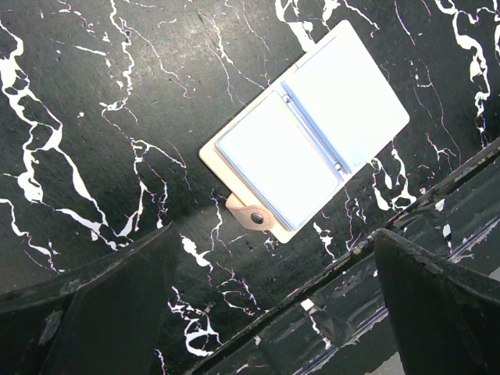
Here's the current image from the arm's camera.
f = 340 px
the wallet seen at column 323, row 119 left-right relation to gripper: right
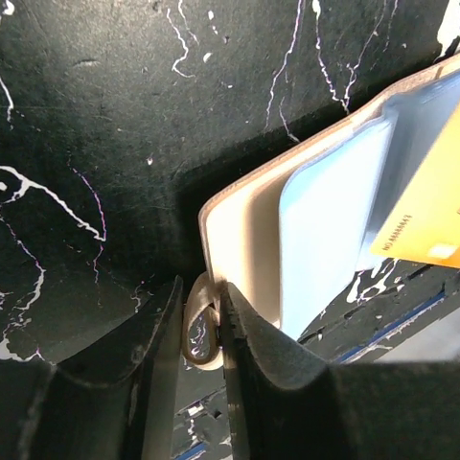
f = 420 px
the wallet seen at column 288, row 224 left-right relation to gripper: right
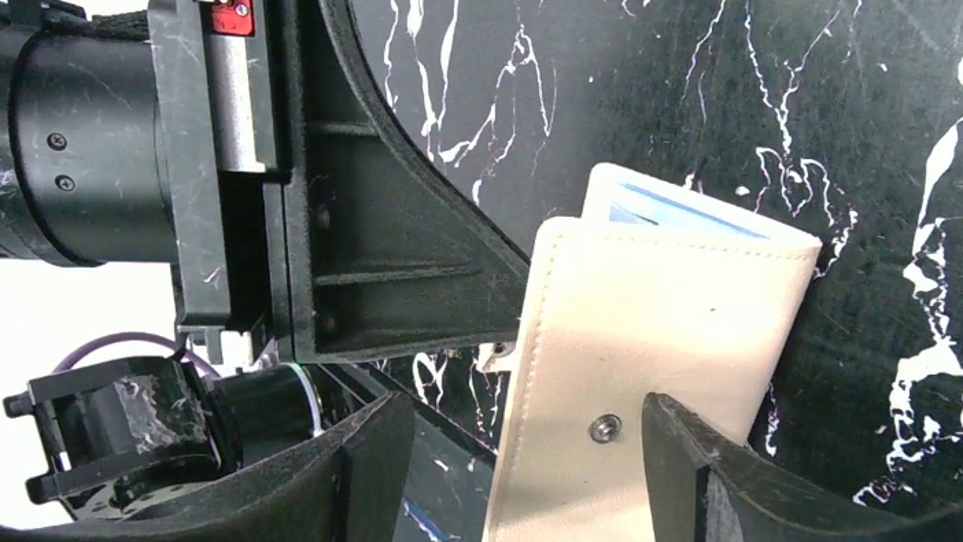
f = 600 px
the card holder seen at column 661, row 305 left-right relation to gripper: right
